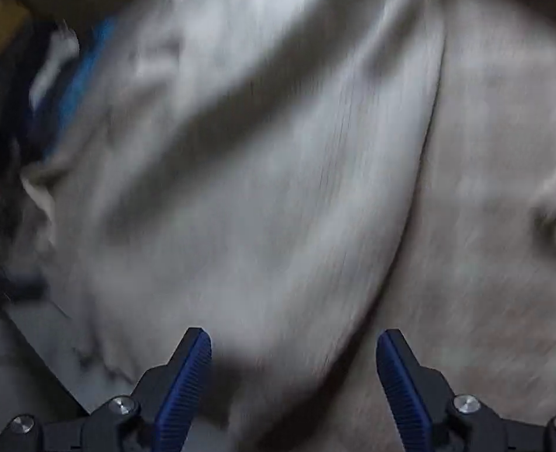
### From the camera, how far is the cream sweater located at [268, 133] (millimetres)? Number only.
205

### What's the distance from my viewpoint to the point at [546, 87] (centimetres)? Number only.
12.7

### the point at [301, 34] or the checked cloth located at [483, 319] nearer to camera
checked cloth located at [483, 319]

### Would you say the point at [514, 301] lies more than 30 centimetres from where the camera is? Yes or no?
no

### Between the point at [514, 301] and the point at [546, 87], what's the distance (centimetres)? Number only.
10.4

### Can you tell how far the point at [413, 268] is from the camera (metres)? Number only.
0.146

